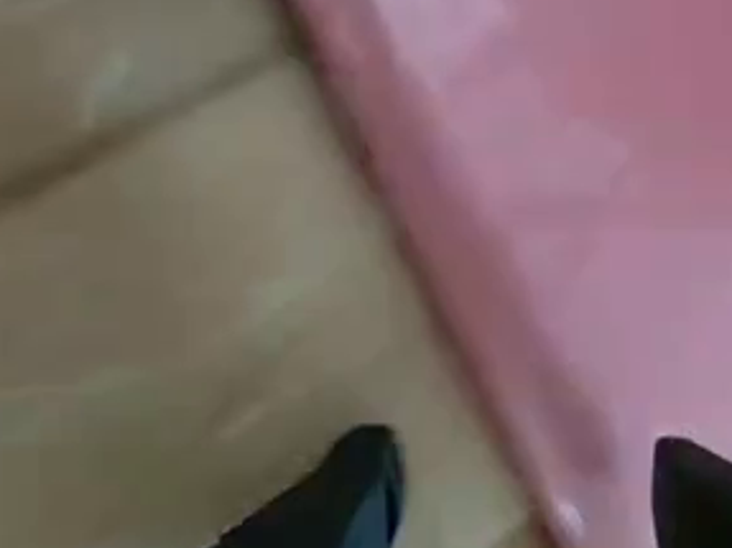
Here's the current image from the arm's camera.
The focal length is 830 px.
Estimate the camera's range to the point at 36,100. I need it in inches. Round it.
4
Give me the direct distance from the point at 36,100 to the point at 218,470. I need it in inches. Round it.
2
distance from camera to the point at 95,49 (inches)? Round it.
4
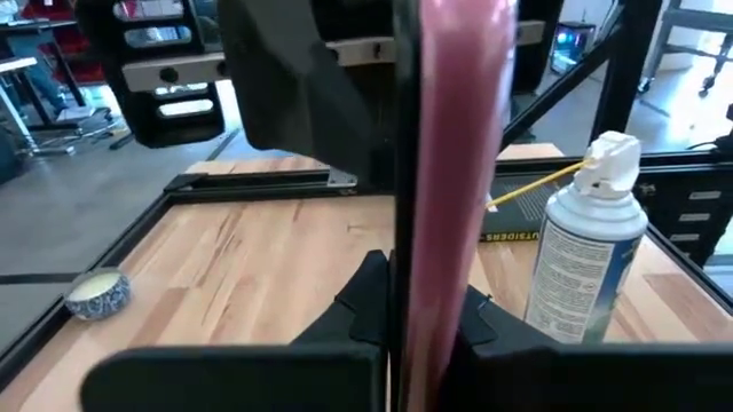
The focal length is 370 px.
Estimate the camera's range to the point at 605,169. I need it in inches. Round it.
9
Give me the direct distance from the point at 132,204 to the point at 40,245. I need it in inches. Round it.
21
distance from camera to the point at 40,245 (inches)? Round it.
86
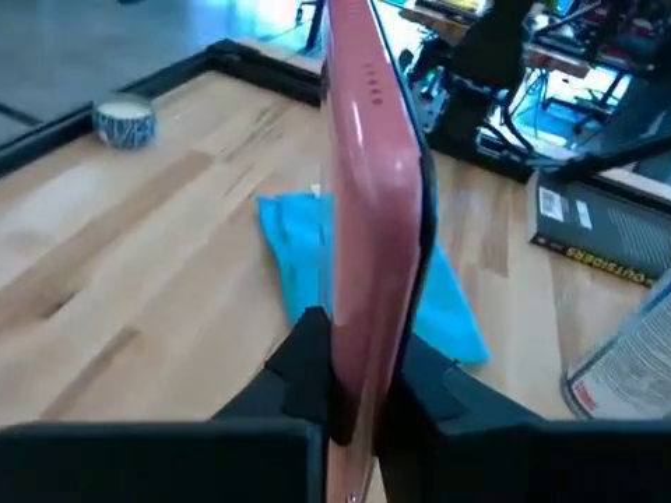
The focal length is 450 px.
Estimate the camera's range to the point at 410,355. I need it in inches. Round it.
3
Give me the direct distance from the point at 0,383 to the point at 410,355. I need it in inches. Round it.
11
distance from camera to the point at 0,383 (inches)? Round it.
10
